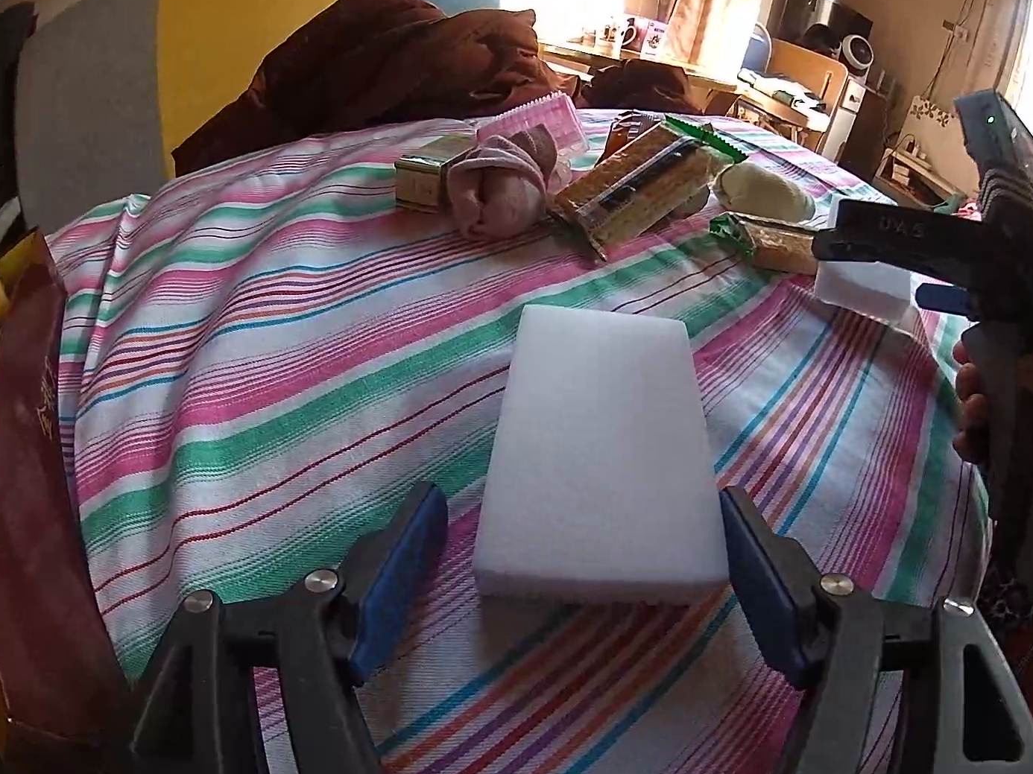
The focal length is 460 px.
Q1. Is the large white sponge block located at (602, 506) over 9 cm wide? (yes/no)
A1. no

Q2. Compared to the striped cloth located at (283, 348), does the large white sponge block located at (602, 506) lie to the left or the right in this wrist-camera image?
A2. right

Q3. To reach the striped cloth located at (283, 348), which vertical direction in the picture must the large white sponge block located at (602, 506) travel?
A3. up

